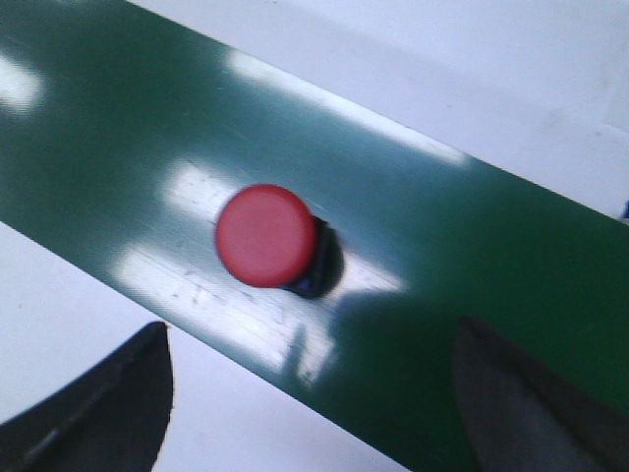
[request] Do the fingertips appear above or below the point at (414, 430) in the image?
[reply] above
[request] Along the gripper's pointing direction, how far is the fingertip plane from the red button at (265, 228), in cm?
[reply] 5.2
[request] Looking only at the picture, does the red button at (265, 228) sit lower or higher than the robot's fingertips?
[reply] higher
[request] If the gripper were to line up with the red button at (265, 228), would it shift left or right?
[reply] left
